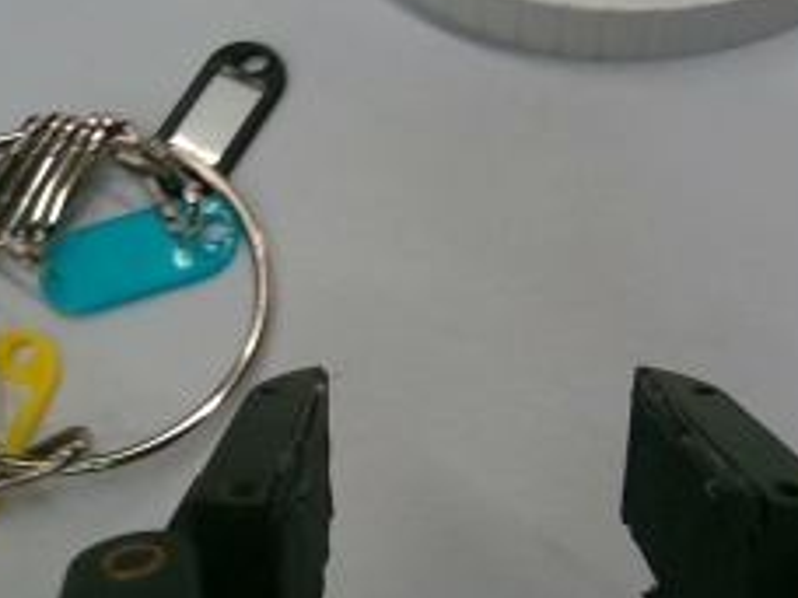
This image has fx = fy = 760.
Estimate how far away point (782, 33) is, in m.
0.187
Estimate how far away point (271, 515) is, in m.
0.073
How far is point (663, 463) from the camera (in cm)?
8.4
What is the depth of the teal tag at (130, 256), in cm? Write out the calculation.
True size ≈ 4.9 cm
Edge pixels: (38, 284), (236, 225)
Apparent size = sqrt((236 - 38)^2 + (284 - 225)^2) = 207 px
Distance = focal length * true size / apparent size = 760 * 4.9 / 207 = 18.0 cm
